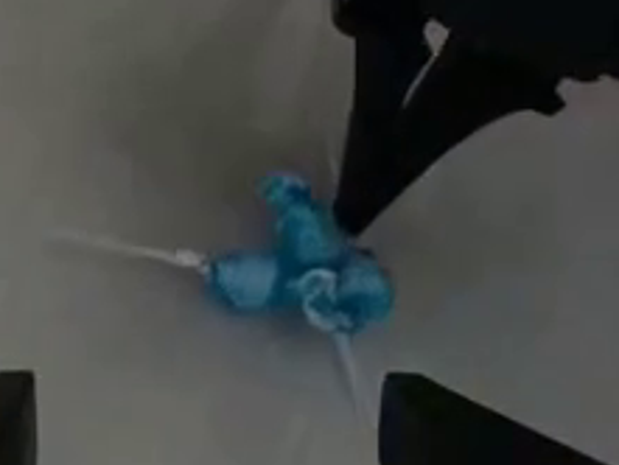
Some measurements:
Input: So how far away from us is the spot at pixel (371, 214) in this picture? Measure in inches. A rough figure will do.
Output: The depth is 12in.
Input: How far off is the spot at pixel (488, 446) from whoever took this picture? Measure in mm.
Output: 88mm or so.
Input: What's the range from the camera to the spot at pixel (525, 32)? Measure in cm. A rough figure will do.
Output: It's 22cm away.
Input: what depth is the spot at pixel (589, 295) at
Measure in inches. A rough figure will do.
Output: Somewhere near 14in.
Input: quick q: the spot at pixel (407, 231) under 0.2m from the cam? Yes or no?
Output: No.
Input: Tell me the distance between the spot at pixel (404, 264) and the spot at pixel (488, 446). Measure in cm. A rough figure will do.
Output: My estimate is 25cm.
